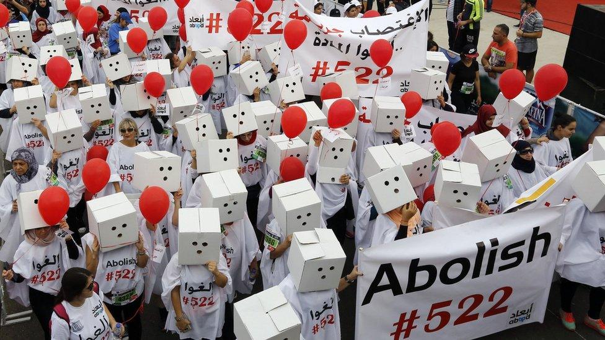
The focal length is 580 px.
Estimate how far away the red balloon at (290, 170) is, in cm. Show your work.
Endpoints: (292, 156), (292, 180)
Real size ≈ 24.0 cm
Size in pixels = 180 − 156 = 24 px
Depth = focal length × real size / size in pixels = 580 × 24.0 / 24 = 580.0 cm
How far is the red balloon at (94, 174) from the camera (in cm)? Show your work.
Endpoints: (93, 158), (93, 194)
Real size ≈ 33.2 cm
Size in pixels = 194 − 158 = 36 px
Depth = focal length × real size / size in pixels = 580 × 33.2 / 36 = 534.9 cm
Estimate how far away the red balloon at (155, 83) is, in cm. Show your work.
Endpoints: (154, 71), (154, 97)
Real size ≈ 30.0 cm
Size in pixels = 97 − 71 = 26 px
Depth = focal length × real size / size in pixels = 580 × 30.0 / 26 = 669.2 cm
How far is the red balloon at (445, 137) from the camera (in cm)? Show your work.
Endpoints: (445, 121), (445, 157)
Real size ≈ 37.2 cm
Size in pixels = 157 − 121 = 36 px
Depth = focal length × real size / size in pixels = 580 × 37.2 / 36 = 599.3 cm
